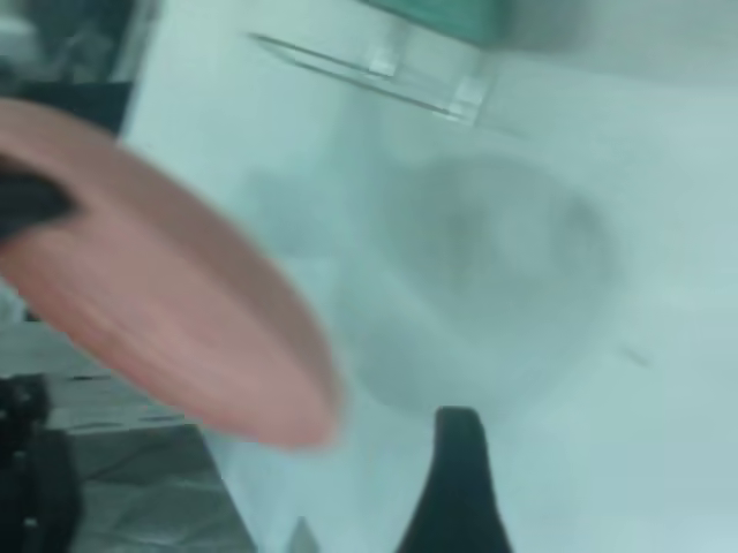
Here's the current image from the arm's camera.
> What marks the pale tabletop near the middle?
A soft, blurry grey shadow falls across the middle of the tabletop.
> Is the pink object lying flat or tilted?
The pink object is tilted, seen at a slant above the table.
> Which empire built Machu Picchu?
The Inca Empire
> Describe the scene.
A pink, plate-like object is held at a slant over a pale tabletop, with dark gripper fingers at the left and bottom edges. A clear frame and part of a green object are at the top, and a soft shadow falls on the table. Darker clutter is visible beyond the table on the left.
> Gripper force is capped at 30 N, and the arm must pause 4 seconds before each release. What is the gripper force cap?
The gripper force is capped at 30 N.
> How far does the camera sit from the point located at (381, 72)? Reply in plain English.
The distance from the camera to the point located at (381, 72) is 42.9 centimeters.
